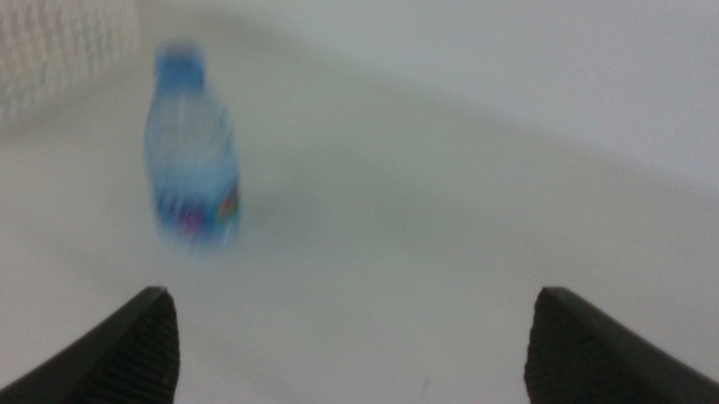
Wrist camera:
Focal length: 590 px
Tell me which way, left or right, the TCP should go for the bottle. Left
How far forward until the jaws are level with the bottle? 268 mm
